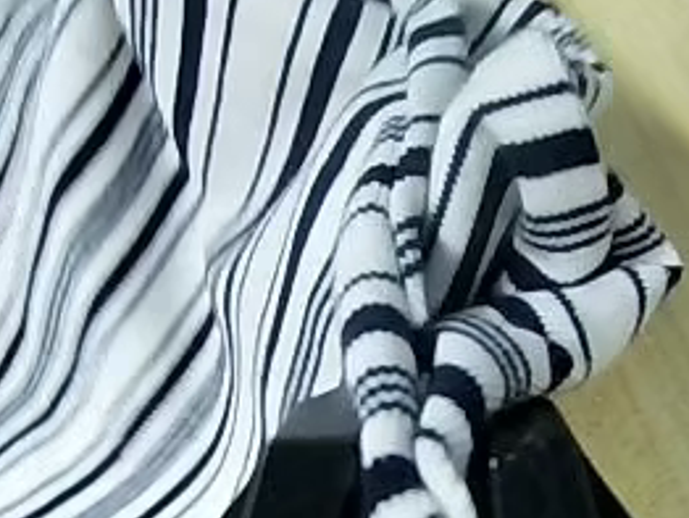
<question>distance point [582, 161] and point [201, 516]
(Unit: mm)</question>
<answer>Around 117 mm</answer>
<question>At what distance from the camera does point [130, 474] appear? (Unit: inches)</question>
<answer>Around 6.9 in</answer>
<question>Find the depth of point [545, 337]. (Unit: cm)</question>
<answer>Around 7.6 cm</answer>
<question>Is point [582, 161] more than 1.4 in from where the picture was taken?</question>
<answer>Yes</answer>
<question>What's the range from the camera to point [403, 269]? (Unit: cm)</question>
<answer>Around 8.2 cm</answer>
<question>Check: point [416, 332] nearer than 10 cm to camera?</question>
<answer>Yes</answer>
